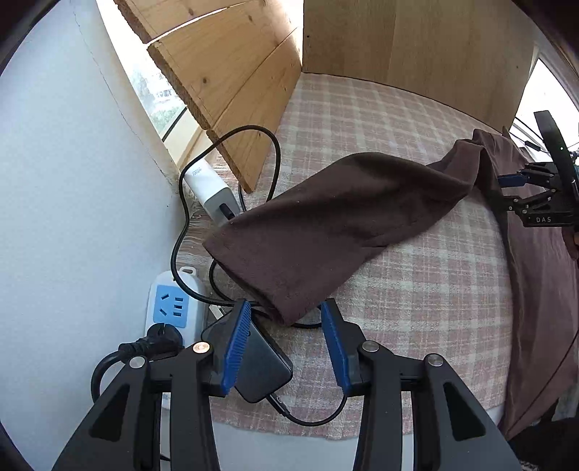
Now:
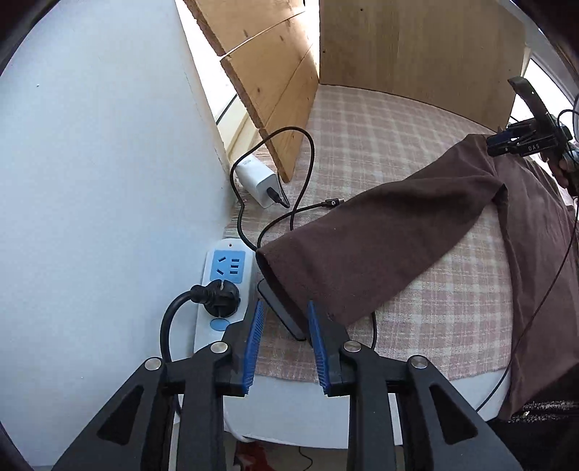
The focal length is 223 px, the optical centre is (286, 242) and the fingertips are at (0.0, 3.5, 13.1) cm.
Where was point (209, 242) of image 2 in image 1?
[152, 276]
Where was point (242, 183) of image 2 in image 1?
[195, 195]
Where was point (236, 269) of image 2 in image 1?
[180, 310]
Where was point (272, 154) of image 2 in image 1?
[227, 161]
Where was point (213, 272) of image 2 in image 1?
[156, 313]
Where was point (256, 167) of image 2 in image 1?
[206, 178]
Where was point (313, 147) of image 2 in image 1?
[280, 148]
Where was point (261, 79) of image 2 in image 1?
[211, 69]
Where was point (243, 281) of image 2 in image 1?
[187, 325]
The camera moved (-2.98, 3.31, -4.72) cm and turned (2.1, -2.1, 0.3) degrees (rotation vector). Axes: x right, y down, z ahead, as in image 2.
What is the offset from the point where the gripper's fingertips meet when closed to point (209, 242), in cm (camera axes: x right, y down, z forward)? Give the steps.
Match in image 1: (152, 276)
Lens distortion: too large to triangulate
Estimated depth ≈ 21.5 cm
Right of the camera ≈ -7.8 cm
Down from the camera ≈ 0.0 cm
From the fingertips = (right, down, depth) - fingertips = (-7.8, 0.0, 21.5) - (0.0, 3.5, 13.1) = (-7.8, -3.5, 8.4) cm
Between the fingers? no
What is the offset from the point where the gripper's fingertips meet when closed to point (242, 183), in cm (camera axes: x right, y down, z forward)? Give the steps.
Match in image 1: (195, 195)
Lens distortion: too large to triangulate
Estimated depth ≈ 23.3 cm
Right of the camera ≈ -4.8 cm
Down from the camera ≈ -6.5 cm
From the fingertips = (right, down, depth) - fingertips = (-4.8, -6.5, 23.3) - (0.0, 3.5, 13.1) = (-4.8, -10.0, 10.2) cm
Between the fingers? no
